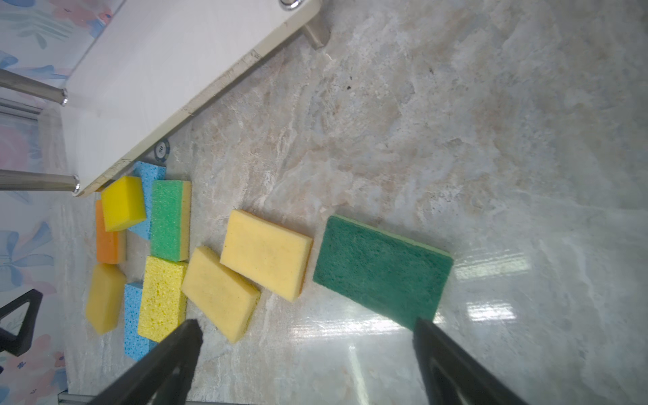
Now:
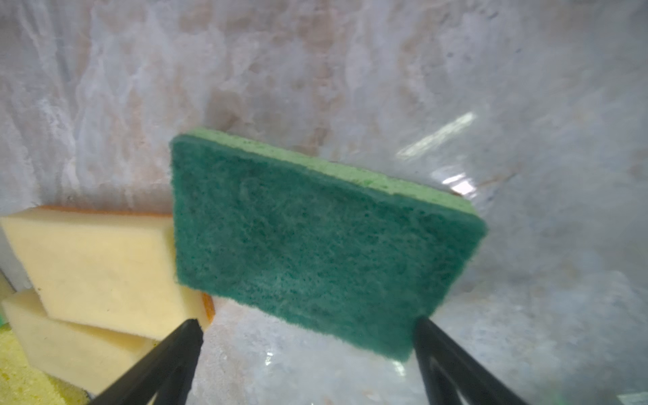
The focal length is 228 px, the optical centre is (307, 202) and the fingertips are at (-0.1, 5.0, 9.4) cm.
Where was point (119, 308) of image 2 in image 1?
[262, 269]
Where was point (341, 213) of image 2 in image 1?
[393, 250]
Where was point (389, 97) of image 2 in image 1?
[409, 215]
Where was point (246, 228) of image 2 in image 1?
[352, 255]
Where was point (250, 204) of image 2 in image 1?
[356, 244]
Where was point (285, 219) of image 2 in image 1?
[369, 251]
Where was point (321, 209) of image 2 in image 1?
[385, 248]
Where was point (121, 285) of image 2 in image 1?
[271, 257]
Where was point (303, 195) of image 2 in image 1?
[378, 242]
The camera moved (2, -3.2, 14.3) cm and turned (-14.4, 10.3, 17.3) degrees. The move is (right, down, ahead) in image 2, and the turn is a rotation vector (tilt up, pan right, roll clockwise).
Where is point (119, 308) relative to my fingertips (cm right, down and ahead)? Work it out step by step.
Same point in image 1: (262, 269)
Lens distortion: small
Without the rotation = (262, 269) rotated by (14.4, -10.3, -17.3) degrees = (235, 228)
Parallax in x = 235 - 119 = 116 px
Pixels from centre = 235 - 307 = -72 px
Depth = (focal length · move right - pixels from centre · move ahead) / parallax = (228 · 2 - (-72) · 14.3) / 116 = (456 - (-1029.6)) / 116 = 1485.6 / 116 = 12.8 cm
Right of the camera ≈ -10.5 cm
Down from the camera ≈ 5.6 cm
Offset = (right, down, depth) - fingertips = (-10.5, 5.6, 12.8) - (-0.1, 5.0, 9.4) = (-10.4, 0.6, 3.4) cm
Between the fingers? no
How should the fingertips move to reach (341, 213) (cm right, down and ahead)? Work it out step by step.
Same point in image 1: (393, 250)
Lens distortion: small, but non-square pixels can throw off triangulation
Estimated depth ≈ 8.1 cm
Right of the camera = (x - centre x) · depth / focal length = (341 - 307) · 8.1 / 228 = 1.2 cm
Down from the camera = (y - centre y) · depth / focal length = (213 - 202) · 8.1 / 228 = 0.4 cm
Offset = (right, down, depth) - fingertips = (1.2, 0.4, 8.1) - (-0.1, 5.0, 9.4) = (1.3, -4.6, -1.3) cm
Between the fingers? no
